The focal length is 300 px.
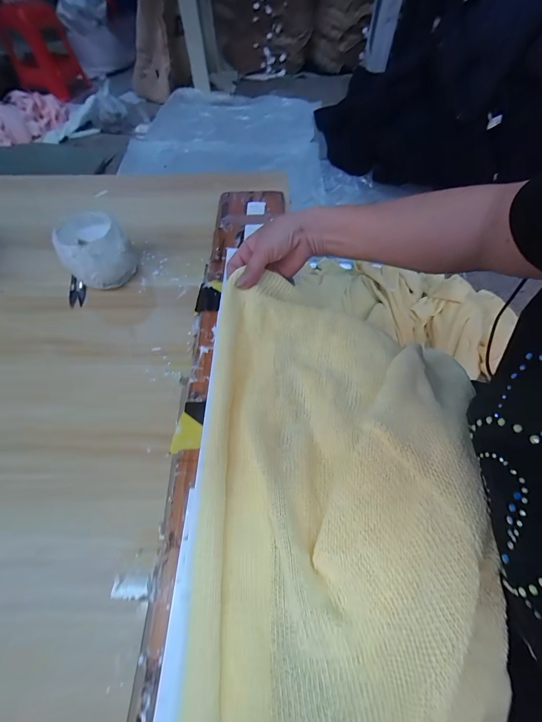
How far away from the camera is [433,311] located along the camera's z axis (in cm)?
101.9

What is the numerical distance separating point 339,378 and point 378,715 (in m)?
0.259

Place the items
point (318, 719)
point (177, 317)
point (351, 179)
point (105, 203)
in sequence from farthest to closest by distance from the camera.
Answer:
point (351, 179)
point (105, 203)
point (177, 317)
point (318, 719)

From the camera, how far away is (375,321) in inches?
42.26

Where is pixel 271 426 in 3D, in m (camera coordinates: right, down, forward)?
(0.000, 0.070, 0.323)

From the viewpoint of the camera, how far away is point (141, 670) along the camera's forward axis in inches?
9.11

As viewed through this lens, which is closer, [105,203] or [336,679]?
[336,679]

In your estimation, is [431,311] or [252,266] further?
[431,311]

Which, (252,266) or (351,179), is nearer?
(252,266)

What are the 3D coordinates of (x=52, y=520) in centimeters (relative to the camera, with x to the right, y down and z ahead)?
(-21.3, 15.5, 29.4)

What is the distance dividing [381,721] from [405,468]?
0.524 feet

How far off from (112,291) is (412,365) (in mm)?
422

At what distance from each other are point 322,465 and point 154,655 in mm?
199

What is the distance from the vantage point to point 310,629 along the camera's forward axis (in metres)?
0.239

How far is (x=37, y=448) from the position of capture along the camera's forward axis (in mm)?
332

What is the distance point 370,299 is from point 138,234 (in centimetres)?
84.7

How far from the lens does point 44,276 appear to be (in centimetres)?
47.1

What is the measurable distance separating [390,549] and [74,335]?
0.440 metres

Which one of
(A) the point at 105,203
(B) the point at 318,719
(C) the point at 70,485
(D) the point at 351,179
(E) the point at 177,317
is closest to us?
(B) the point at 318,719

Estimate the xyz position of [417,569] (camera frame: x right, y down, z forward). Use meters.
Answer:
(0.106, 0.151, 0.218)

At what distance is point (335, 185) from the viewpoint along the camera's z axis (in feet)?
6.215

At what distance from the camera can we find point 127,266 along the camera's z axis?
43.1 cm

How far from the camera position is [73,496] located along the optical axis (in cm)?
30.6
